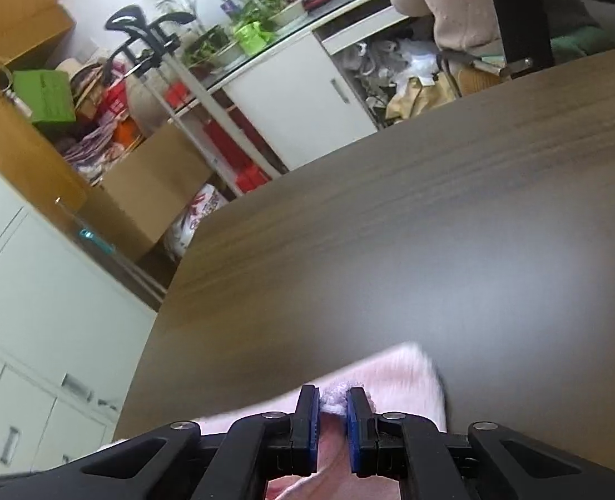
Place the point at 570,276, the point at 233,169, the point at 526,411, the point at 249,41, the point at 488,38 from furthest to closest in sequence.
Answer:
the point at 233,169, the point at 249,41, the point at 488,38, the point at 570,276, the point at 526,411

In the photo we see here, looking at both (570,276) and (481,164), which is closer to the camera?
(570,276)

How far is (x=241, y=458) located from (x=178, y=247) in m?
1.669

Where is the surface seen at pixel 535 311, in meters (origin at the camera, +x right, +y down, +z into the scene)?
(0.139, 0.034, 0.223)

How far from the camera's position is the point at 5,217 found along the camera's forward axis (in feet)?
3.143

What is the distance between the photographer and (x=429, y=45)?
132.9 centimetres

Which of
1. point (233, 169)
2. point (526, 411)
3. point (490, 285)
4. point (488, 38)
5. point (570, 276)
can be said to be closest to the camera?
point (526, 411)

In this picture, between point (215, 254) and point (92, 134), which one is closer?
point (215, 254)

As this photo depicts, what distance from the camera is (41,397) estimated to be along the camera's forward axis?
90.4cm

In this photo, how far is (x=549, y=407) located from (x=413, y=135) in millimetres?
345

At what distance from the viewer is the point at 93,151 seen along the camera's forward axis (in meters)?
1.760

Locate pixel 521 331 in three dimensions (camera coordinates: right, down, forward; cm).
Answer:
(12.8, 4.6, 22.1)

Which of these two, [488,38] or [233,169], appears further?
[233,169]

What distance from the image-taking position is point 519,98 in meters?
0.382

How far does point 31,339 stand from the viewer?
937 mm

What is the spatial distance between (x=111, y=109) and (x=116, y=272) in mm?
983

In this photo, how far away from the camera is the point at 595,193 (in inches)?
9.80

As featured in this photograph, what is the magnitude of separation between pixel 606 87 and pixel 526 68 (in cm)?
40.5

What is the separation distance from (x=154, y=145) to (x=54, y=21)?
1.147m

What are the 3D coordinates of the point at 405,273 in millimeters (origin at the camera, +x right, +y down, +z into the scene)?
(75, 17, 313)

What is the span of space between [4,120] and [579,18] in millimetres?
1992

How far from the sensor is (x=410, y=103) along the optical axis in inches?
53.01

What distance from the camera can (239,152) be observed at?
161.5cm
